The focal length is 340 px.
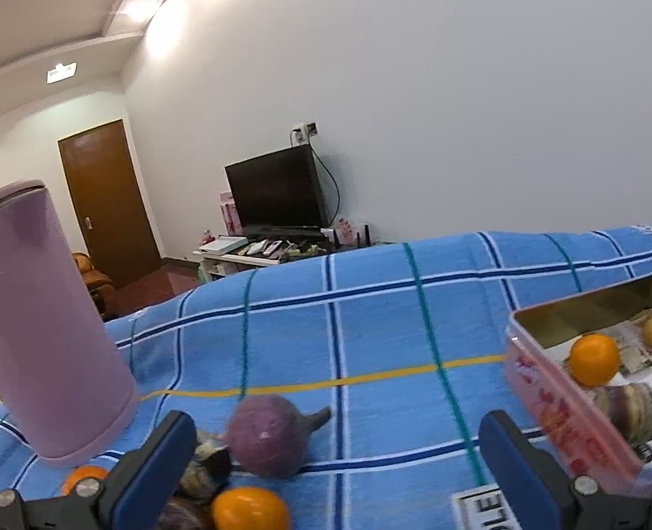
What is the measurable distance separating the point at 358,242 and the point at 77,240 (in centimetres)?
371.0

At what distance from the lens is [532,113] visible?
0.980m

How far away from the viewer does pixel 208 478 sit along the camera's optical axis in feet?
0.506

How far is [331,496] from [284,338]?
14.8cm

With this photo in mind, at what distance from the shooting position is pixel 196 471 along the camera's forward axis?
152 millimetres

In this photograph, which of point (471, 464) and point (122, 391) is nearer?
point (471, 464)

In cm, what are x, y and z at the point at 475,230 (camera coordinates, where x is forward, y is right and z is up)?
(132.1, 61.6, 15.8)

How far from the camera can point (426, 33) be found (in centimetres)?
112.0

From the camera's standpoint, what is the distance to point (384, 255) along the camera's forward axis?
31.7 centimetres

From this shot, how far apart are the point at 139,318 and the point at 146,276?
4247 mm

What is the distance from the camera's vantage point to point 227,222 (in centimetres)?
244.8

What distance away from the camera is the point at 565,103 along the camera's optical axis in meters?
0.874

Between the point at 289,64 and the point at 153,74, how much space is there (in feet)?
6.809

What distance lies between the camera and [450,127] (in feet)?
4.042

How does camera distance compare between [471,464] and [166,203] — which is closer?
[471,464]

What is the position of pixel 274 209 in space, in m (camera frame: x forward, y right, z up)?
(1.968, -0.302, 0.325)

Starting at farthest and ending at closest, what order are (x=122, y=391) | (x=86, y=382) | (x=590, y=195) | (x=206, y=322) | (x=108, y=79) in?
1. (x=108, y=79)
2. (x=590, y=195)
3. (x=206, y=322)
4. (x=122, y=391)
5. (x=86, y=382)

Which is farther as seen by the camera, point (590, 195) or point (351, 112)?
point (351, 112)

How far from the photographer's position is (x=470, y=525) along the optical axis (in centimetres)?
11.7

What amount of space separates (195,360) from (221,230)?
2668 millimetres

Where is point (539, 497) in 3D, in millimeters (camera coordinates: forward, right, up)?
(56, 53, -54)

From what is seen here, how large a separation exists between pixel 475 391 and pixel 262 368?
168 mm

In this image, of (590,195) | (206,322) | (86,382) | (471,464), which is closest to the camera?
(471,464)
